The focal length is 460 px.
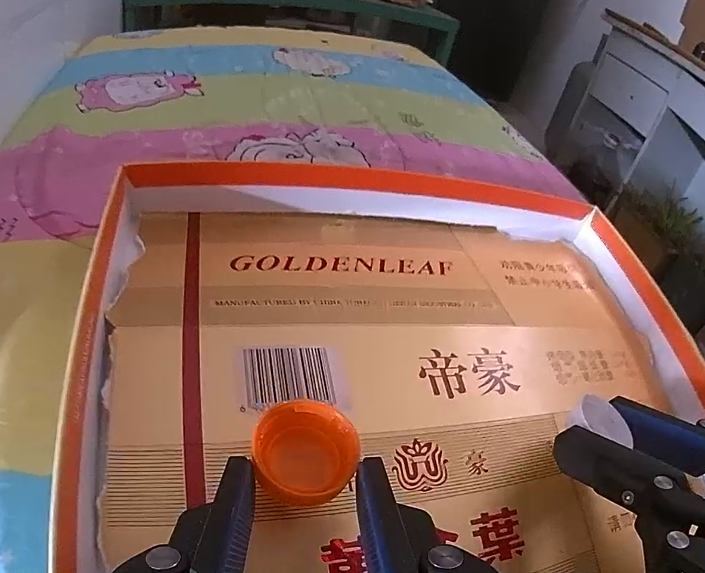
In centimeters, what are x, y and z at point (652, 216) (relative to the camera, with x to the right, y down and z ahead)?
(92.7, -24.7, 117.8)

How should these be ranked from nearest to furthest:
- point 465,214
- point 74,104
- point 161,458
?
point 161,458
point 465,214
point 74,104

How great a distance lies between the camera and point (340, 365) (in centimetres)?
17.2

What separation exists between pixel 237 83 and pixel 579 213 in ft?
1.02

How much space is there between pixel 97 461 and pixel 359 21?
2329 millimetres

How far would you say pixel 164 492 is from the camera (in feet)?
0.40

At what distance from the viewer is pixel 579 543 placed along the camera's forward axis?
144mm

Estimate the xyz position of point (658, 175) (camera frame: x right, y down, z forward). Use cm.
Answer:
(100.6, -39.9, 122.3)

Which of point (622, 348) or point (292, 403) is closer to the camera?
point (292, 403)

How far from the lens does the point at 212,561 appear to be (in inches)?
2.77

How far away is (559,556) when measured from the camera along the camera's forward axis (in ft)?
0.46

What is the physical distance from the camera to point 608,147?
4.547ft

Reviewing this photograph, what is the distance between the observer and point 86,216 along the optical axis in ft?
0.70

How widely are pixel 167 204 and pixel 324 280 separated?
0.09m

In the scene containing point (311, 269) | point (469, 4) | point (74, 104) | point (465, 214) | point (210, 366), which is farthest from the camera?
point (469, 4)

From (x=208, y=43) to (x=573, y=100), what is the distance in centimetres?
156.6

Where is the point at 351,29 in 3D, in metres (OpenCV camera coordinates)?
(0.019, -1.095, 1.714)

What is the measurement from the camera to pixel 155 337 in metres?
0.16

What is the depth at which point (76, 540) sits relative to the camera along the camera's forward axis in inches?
3.61

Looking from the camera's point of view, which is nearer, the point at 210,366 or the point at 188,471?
the point at 188,471

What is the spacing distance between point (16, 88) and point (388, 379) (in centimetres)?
40.0

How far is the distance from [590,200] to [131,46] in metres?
1.47

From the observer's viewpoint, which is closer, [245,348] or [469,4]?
[245,348]
